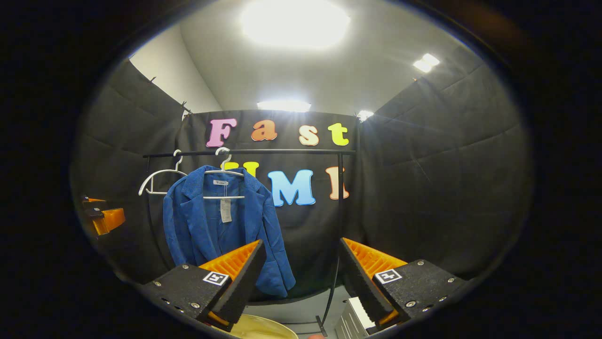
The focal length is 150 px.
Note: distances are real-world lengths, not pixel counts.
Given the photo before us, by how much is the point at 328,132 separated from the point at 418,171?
870 mm

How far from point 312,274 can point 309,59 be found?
285.3 centimetres

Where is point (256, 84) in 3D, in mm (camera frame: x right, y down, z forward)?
(-801, -1737, 2141)

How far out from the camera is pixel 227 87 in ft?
6.76

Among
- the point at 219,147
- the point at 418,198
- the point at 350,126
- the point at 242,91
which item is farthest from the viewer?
the point at 242,91

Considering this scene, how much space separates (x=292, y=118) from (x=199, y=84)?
197.7 centimetres

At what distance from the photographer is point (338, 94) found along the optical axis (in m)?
2.48

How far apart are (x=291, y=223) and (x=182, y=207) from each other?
840 mm

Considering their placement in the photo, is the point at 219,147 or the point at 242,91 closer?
the point at 219,147

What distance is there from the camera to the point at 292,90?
7.840 ft

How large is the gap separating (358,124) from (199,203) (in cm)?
148.5

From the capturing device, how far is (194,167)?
1.05 m

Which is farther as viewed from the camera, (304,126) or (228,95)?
(228,95)

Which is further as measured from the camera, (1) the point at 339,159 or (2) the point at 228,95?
(2) the point at 228,95

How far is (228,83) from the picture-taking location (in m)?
1.95

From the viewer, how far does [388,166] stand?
94.2cm

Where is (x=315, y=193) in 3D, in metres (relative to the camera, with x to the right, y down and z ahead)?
(0.106, 0.182, 1.136)

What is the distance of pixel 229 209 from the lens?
0.48 m

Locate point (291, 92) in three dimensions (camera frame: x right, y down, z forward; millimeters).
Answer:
(-197, -1692, 2469)

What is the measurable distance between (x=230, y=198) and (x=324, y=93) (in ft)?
9.12

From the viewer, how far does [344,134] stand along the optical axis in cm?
133.4

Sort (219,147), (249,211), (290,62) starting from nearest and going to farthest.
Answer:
(249,211) < (219,147) < (290,62)

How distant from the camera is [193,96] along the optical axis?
1.63 meters
